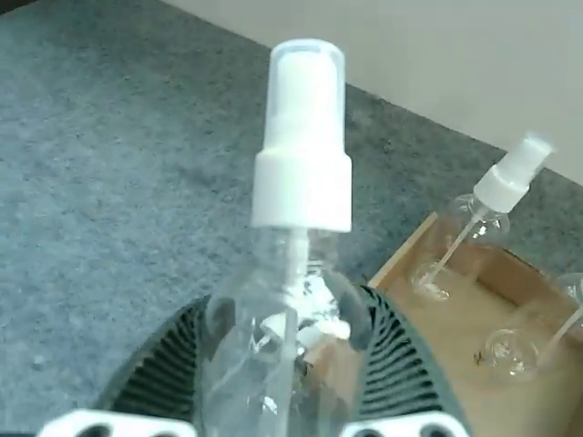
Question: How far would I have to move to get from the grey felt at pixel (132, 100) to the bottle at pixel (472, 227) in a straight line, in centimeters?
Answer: Somewhere around 35.6 centimeters.

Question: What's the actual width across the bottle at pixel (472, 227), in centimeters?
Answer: I'd estimate 3.5 centimeters.

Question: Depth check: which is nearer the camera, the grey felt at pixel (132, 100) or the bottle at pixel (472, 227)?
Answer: It looks like the bottle is nearer.

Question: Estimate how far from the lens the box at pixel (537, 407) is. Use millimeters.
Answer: The box at pixel (537, 407) sits about 262 millimeters away.

